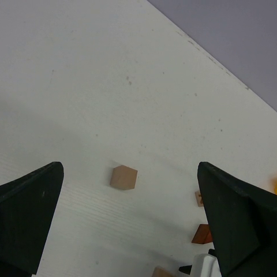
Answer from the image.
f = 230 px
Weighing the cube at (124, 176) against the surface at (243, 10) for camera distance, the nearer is the cube at (124, 176).
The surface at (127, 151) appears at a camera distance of 0.399 m.
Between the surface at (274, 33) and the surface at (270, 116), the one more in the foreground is the surface at (274, 33).
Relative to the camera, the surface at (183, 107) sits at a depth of 0.508 m.
